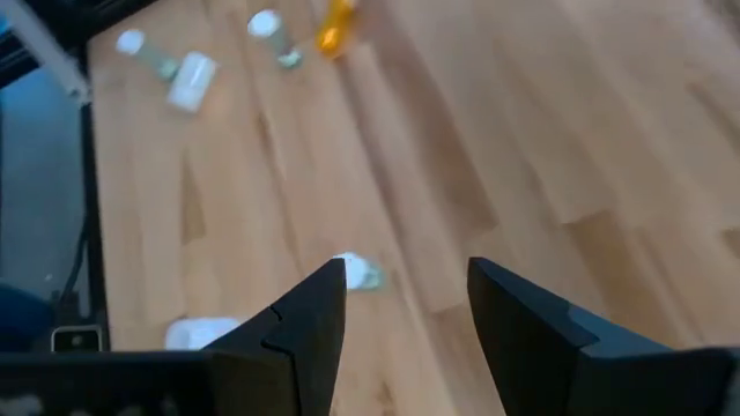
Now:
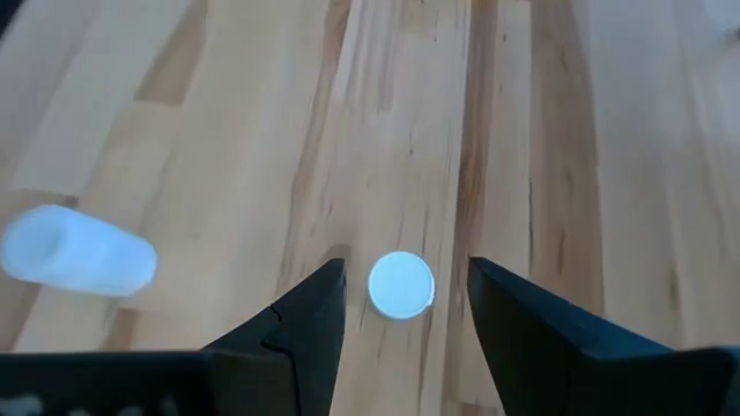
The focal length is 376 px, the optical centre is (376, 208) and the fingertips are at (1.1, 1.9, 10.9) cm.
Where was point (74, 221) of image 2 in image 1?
[191, 322]
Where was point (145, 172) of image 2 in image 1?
[209, 282]
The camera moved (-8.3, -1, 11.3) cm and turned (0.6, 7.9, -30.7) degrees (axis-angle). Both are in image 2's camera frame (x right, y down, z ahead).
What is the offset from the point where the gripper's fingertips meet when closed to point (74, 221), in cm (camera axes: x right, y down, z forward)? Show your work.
Same point in image 1: (191, 322)
Lens distortion: small
With the camera's turn undone = (191, 322) rotated by (-0.6, -7.9, 30.7) degrees = (85, 201)
Shift in y = 201 - 221 = -20 px
Pixels from centre = 201 - 208 = -7 px
Depth = (focal length · move down - pixels from centre · move ahead) / shift = (376 · (-1) - (-7) · 11.3) / (-20) = (-376 - (-79.1)) / (-20) = -296.9 / (-20) = 14.8 cm
Right of the camera ≈ -12.1 cm
Down from the camera ≈ 0.5 cm
From the fingertips = (right, down, depth) - fingertips = (-12.1, 0.5, 14.8) - (1.1, 1.9, 10.9) = (-13.2, -1.4, 3.9) cm
If I closed now, would that point be between the fingertips? no
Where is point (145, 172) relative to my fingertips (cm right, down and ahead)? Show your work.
Same point in image 1: (209, 282)
Lens distortion: small, but the shift is too small to rely on once the turn is undone
Estimated depth ≈ 22.1 cm
Right of the camera ≈ -13.8 cm
Down from the camera ≈ -2.1 cm
From the fingertips = (right, down, depth) - fingertips = (-13.8, -2.1, 22.1) - (1.1, 1.9, 10.9) = (-14.9, -4.0, 11.2) cm
If I closed now, would that point be between the fingertips? no
